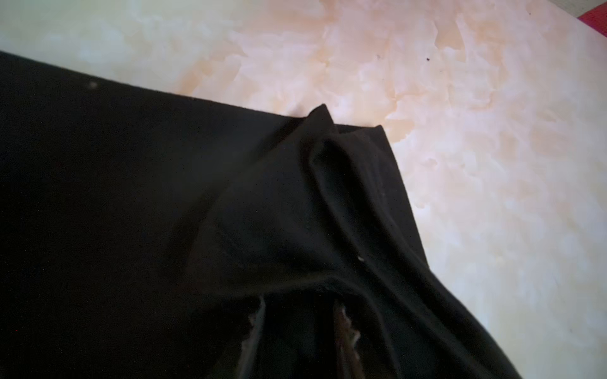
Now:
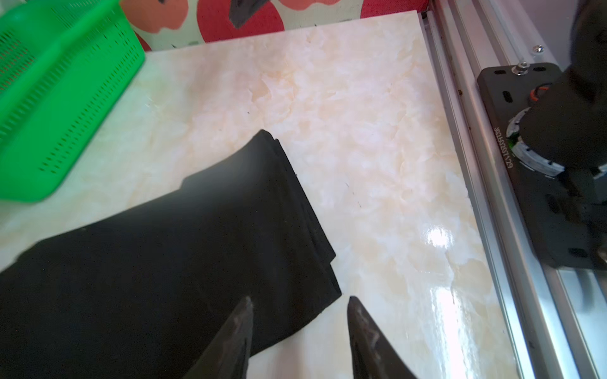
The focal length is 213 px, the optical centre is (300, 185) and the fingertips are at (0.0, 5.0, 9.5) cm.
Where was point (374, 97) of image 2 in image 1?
[603, 162]
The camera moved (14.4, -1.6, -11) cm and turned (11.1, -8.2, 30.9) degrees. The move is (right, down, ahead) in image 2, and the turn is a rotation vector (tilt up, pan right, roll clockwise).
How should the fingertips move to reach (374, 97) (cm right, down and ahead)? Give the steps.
Match in image 1: (603, 162)
Lens distortion: small
With the camera's turn undone = (603, 162) rotated by (-11.1, 8.2, -30.9) degrees = (626, 18)
Shift in x = 626 - 374 = 252 px
Pixels from centre = 626 - 300 = 326 px
Depth = (focal length × move right - pixels from centre × move ahead) / shift = (213 × 14.4 - 326 × (-11)) / 252 = (3067.2 - (-3586)) / 252 = 6653.2 / 252 = 26.4 cm
Right of the camera ≈ 9.2 cm
Down from the camera ≈ -10.3 cm
From the fingertips = (right, down, depth) - fingertips = (9.2, -10.3, 26.4) - (0.0, 5.0, 9.5) = (9.2, -15.3, 16.9) cm
Between the fingers? no
